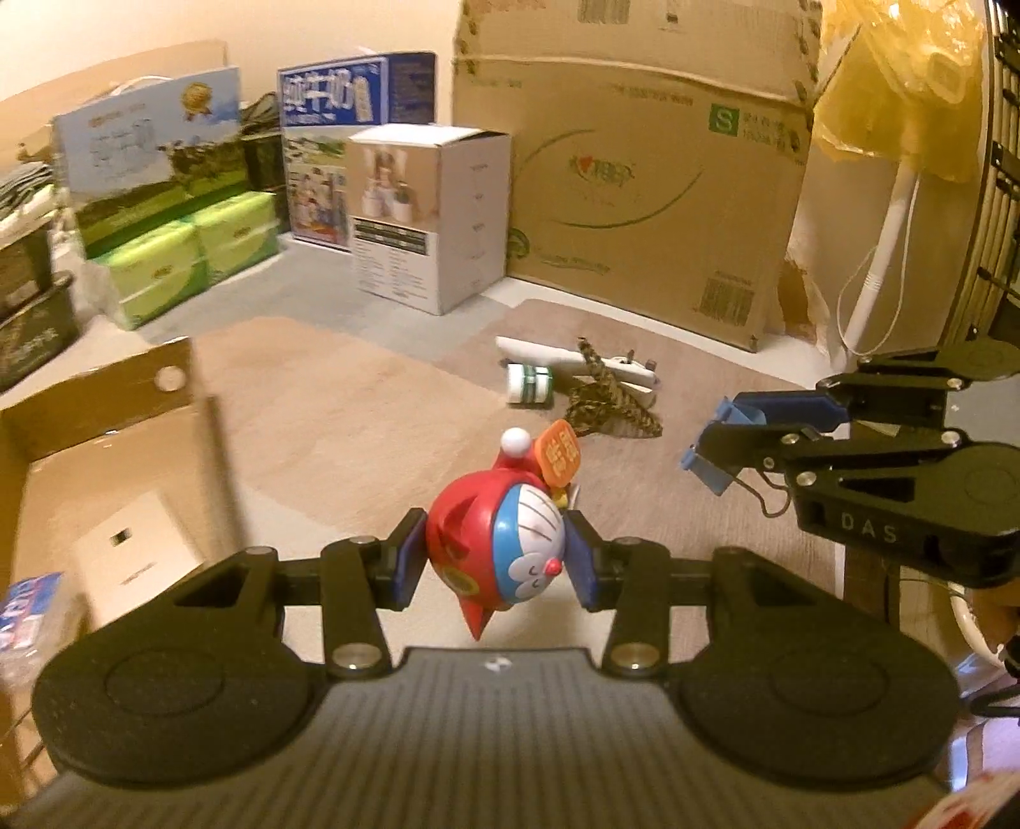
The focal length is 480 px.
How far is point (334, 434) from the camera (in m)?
0.349
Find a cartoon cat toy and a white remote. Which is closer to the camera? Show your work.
Cartoon cat toy: pixel (494, 528), depth ≈ 13.1 cm
White remote: pixel (561, 361), depth ≈ 37.9 cm
Depths: 13.1 < 37.9
Closer to the camera: cartoon cat toy
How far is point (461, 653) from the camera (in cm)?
6.1
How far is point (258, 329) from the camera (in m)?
0.463
